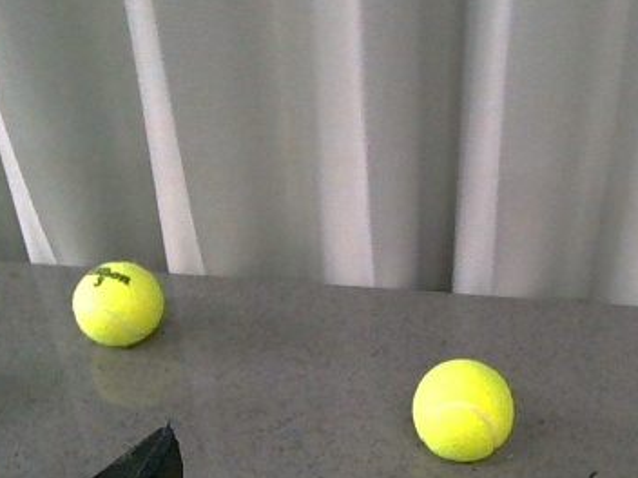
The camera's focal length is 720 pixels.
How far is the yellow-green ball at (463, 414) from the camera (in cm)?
46.3
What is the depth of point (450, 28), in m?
0.587
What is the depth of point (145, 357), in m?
0.580
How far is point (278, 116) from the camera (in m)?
0.635
